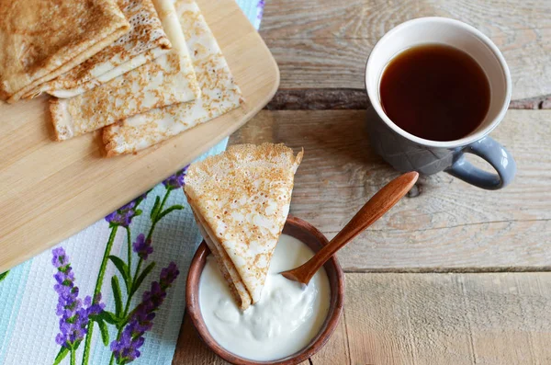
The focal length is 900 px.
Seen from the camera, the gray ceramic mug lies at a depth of 21.8 in.
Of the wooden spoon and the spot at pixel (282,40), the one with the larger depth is the spot at pixel (282,40).
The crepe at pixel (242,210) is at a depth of 22.0 in.
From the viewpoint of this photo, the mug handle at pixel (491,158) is 22.1 in away.
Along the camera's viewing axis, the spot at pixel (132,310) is 23.3 in out.
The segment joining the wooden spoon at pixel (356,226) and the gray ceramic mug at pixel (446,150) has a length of 2.9 in.
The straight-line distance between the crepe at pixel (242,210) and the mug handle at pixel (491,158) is 6.2 in.
